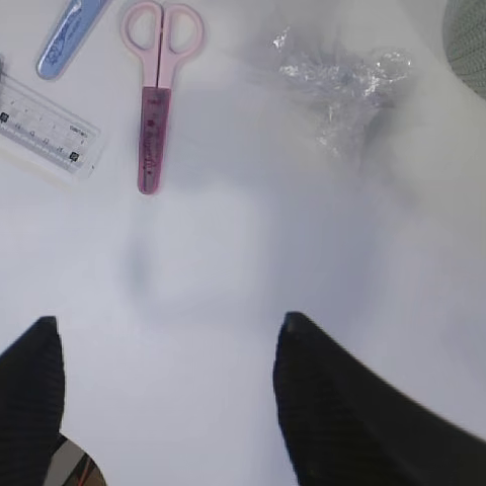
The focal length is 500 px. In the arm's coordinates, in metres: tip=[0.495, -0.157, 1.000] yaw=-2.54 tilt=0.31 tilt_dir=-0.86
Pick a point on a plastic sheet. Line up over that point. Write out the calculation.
Plastic sheet: at (346, 77)
Spot straight below the gripper: (171, 225)
Gap right in the image ≈ 0.114 m
Gap up in the image ≈ 0.095 m
Image right, in the arm's axes = (cos(yaw), sin(yaw)) = (cos(-2.54), sin(-2.54)) = (-0.824, -0.566)
Image up, in the arm's axes = (-sin(yaw), cos(yaw)) = (0.566, -0.824)
Move = gap right × image right + gap up × image up = 0.114 × (-0.824, -0.566) + 0.095 × (0.566, -0.824) = (-0.040, -0.143) m
Target = tip + move = (0.495, -0.157) + (-0.040, -0.143) = (0.455, -0.300) m
Distance to move = √((-0.040)² + (-0.143)²) = 0.148 m
Already lined up (within 0.02 m)? 0.148 ≥ 0.02, so no
